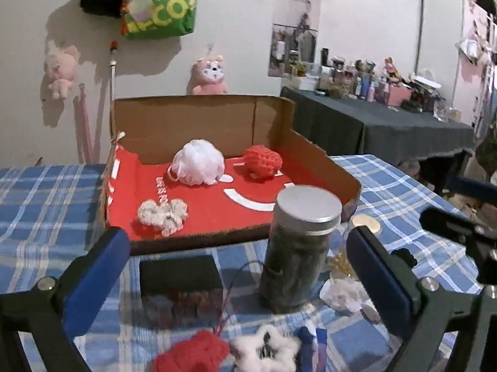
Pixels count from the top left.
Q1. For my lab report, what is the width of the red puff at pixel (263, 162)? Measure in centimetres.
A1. 7.1cm.

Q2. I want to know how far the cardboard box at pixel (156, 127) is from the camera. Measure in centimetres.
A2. 49.0cm.

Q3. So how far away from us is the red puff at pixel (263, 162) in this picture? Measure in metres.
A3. 0.471m.

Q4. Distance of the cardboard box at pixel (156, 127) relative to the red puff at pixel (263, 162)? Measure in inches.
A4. 8.4in.

